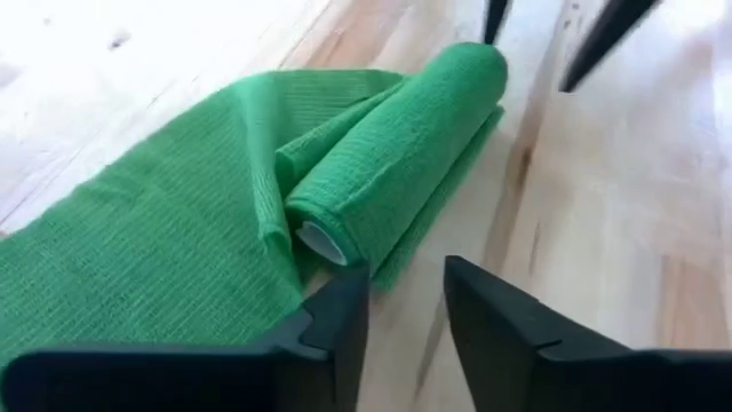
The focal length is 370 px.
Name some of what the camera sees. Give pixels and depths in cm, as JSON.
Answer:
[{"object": "bandage roll", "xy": [394, 149], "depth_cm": 12.3}]

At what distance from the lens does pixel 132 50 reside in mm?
174

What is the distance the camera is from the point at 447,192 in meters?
0.155

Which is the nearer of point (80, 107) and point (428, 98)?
point (428, 98)

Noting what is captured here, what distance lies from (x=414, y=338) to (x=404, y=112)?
81mm

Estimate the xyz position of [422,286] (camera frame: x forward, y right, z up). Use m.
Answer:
(0.142, 0.021, -0.030)

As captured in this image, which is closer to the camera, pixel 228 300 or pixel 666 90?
pixel 228 300

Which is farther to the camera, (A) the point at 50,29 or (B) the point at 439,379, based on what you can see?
(A) the point at 50,29

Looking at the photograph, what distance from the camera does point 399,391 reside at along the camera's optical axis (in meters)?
0.125

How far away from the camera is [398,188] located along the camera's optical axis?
0.398 feet

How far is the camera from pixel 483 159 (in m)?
0.172

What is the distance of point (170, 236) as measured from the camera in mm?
130

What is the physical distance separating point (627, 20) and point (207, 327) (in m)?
0.192

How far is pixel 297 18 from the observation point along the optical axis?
197mm

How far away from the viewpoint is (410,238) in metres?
0.142

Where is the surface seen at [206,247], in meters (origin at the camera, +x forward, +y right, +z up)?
(0.129, -0.057, -0.014)

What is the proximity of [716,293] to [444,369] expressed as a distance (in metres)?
0.126

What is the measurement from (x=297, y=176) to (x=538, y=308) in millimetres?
89
